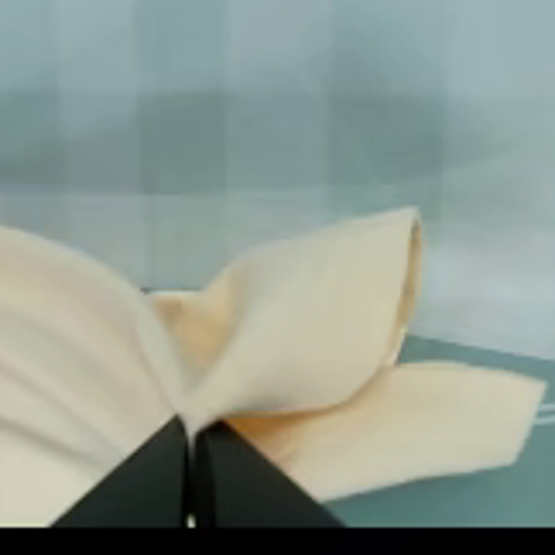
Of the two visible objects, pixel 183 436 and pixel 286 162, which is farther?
pixel 286 162

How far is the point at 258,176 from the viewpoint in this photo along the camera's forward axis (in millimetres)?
283

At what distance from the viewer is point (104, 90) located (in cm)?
30.3

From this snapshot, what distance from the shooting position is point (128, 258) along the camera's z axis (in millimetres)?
323

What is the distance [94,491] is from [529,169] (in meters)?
0.163

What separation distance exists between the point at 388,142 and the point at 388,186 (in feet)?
0.048

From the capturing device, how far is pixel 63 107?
0.314 metres

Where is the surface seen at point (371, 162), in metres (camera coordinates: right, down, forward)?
(0.031, -0.038, 0.263)

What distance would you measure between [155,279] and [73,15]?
0.109m

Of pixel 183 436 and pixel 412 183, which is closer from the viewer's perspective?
pixel 183 436

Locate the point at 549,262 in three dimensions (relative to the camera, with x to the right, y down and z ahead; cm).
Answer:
(8.1, -0.5, 24.8)

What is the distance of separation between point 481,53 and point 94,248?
17.3cm

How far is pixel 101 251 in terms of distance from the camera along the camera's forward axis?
0.328 meters

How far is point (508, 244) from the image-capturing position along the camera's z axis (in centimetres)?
25.2

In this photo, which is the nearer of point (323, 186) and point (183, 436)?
point (183, 436)

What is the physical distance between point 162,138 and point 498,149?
12.2 cm

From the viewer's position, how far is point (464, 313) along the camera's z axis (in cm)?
26.5

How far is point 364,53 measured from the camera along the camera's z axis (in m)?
0.253

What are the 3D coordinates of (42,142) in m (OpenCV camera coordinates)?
(-0.099, -0.058, 0.325)

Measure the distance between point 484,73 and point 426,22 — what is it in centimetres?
2.3

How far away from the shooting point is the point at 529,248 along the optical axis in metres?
0.249
